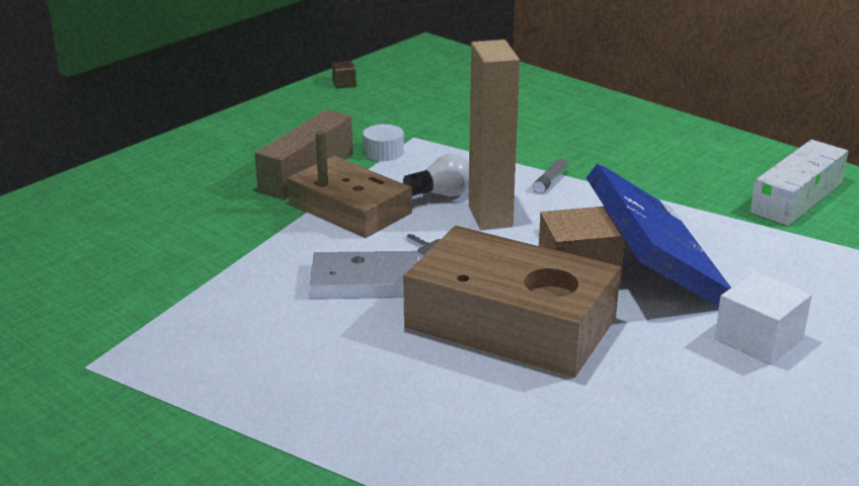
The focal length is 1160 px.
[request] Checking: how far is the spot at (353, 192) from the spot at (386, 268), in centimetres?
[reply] 9
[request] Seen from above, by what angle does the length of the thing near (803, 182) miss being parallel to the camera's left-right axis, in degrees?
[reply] 49
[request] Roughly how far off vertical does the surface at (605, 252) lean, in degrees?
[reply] 0
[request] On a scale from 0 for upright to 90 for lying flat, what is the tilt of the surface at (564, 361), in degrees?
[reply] 0
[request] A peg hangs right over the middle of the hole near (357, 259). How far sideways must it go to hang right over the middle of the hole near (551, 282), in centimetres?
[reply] 14
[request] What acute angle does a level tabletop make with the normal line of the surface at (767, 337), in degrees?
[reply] 0
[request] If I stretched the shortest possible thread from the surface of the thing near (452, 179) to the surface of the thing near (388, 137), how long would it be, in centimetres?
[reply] 6
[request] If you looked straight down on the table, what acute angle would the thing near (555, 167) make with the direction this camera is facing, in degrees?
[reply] 29
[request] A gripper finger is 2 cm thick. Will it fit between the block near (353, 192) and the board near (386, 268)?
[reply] Yes
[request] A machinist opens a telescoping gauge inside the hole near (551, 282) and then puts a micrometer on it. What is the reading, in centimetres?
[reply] 3
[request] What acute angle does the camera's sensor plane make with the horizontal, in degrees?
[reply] 60
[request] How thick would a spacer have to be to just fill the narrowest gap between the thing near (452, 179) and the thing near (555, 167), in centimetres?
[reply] 5
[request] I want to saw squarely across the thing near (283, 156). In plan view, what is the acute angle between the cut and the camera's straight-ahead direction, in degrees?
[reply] 59
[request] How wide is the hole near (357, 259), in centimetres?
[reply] 1
